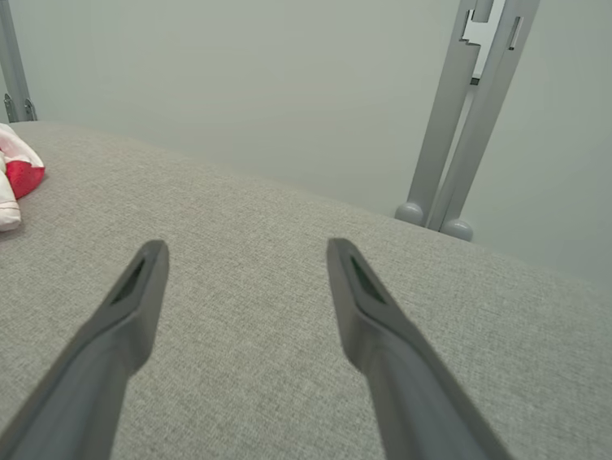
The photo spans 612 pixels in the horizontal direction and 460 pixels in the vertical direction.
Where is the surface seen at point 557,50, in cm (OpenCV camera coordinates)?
(27.8, -20.0, 48.7)

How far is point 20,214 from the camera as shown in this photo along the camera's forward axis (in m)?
0.267

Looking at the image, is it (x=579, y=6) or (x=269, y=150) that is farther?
(x=269, y=150)

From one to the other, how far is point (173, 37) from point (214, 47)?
0.094m

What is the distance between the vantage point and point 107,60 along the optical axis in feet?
2.555

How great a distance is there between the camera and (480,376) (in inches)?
8.08

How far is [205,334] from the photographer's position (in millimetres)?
199

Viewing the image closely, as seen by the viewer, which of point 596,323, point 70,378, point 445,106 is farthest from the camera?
point 445,106

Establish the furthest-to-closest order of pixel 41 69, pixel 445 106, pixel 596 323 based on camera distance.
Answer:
1. pixel 41 69
2. pixel 445 106
3. pixel 596 323

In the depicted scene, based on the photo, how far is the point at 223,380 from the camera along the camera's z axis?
17.9cm

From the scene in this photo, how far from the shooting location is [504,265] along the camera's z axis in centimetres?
30.5

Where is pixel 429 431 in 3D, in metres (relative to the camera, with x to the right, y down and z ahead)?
(0.019, 0.031, 0.066)

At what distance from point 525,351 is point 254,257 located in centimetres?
15.3

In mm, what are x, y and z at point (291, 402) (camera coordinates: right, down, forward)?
(-6, 74, 176)

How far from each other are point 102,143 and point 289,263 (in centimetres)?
30.4

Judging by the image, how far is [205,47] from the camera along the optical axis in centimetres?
67.3

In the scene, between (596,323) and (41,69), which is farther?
(41,69)

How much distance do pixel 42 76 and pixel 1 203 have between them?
0.880 metres

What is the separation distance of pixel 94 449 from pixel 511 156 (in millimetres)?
590

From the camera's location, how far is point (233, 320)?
21.0 centimetres

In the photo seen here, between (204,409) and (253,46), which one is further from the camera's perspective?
(253,46)

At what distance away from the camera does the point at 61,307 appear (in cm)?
19.9

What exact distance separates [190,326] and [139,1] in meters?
0.718
